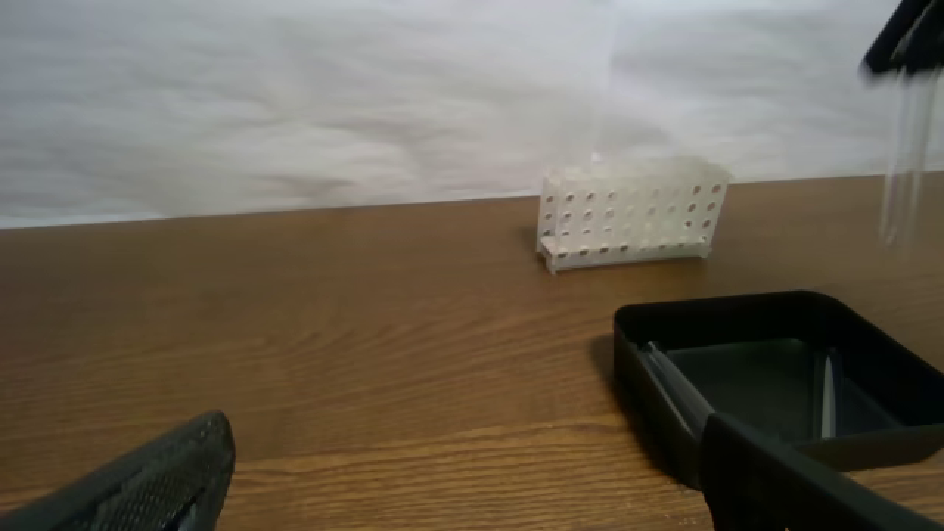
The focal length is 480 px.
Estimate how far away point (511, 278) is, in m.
0.473
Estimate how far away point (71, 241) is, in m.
0.547
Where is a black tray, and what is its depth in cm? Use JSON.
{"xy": [748, 344], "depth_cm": 38.0}
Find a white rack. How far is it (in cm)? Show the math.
Position in the image: (634, 213)
Endpoints: (539, 221), (721, 203)
Apparent span = √((721 − 539)² + (221 − 203)²) = 183 px
Actual span ≈ 18.5 cm
Distance from the camera = focal length × actual span / apparent span = 480 × 18.5 / 183 = 48.5 cm
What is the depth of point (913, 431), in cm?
26.7
